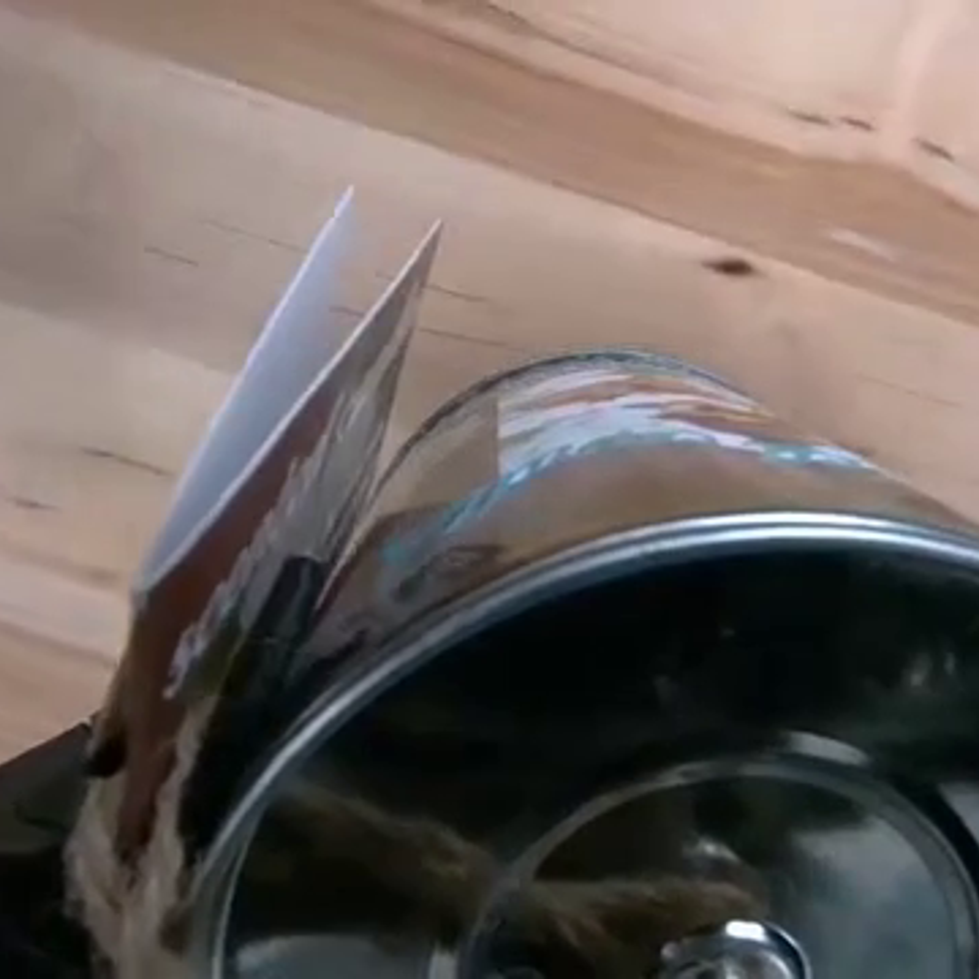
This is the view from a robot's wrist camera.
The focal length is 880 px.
Distance from the end of the fingers to the metal tin located at (x=773, y=711), please.
A) 1.0 inches B) 0.5 inches
Answer: A) 1.0 inches
